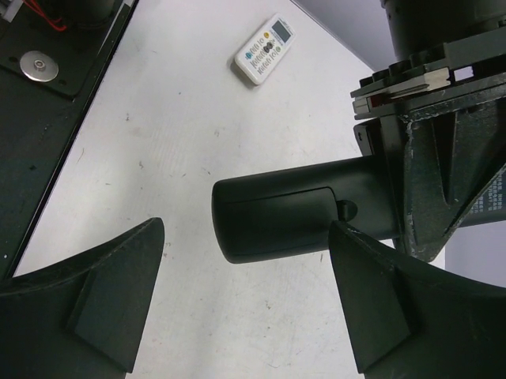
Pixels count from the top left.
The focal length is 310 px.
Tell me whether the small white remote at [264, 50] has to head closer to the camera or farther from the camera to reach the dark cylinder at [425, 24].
closer

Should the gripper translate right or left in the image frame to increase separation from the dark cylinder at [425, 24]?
left

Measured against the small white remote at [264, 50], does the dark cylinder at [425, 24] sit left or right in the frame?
right

